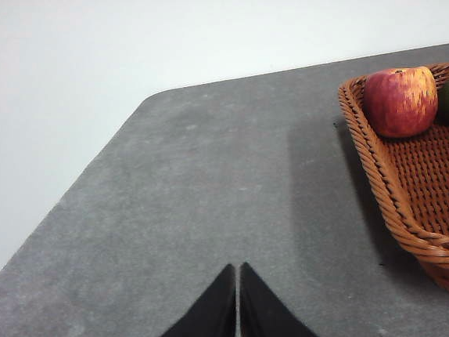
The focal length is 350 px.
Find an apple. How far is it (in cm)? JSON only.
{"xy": [400, 99], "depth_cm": 34.2}
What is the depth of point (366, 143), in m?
0.289
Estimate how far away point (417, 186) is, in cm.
31.1
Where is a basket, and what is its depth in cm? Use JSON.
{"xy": [417, 172], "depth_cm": 32.6}
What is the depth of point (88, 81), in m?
0.740
